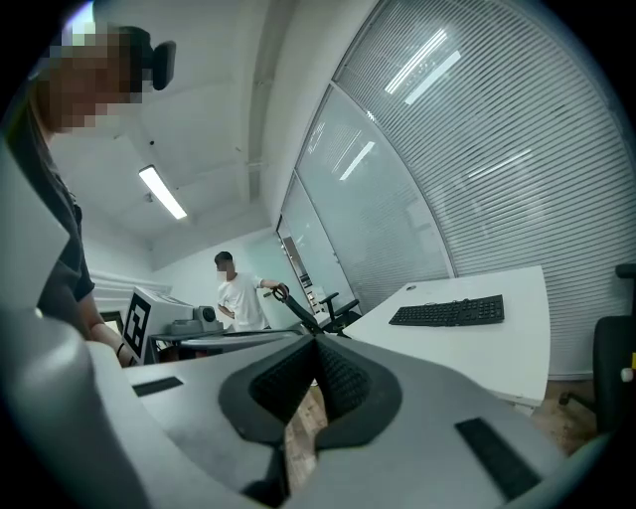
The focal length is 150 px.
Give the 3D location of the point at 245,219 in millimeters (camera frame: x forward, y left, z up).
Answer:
(3149, 1660, 855)

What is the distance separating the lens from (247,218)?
3168 mm

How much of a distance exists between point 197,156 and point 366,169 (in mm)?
2491

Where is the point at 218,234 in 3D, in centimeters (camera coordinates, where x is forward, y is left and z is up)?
(287.9, 219.1, 49.6)

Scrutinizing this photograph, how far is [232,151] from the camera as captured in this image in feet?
6.324

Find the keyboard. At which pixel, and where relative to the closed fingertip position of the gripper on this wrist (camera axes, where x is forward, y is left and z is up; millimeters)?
(447, 311), offset (309, -458, -139)

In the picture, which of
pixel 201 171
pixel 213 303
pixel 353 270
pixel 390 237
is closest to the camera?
pixel 390 237

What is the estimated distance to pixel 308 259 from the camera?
2.254 meters

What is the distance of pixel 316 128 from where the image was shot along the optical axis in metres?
1.103

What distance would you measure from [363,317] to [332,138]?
1308 millimetres

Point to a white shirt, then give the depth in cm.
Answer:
(238, 294), 136.2 cm

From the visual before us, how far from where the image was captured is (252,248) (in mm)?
3067

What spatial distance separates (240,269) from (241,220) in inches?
44.30

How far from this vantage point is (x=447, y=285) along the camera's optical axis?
0.591m

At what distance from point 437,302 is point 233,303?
1.646 metres

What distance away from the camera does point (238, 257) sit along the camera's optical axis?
2.931 meters

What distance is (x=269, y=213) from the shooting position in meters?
3.163

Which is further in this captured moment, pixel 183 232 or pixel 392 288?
pixel 183 232

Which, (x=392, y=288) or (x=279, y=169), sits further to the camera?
(x=279, y=169)
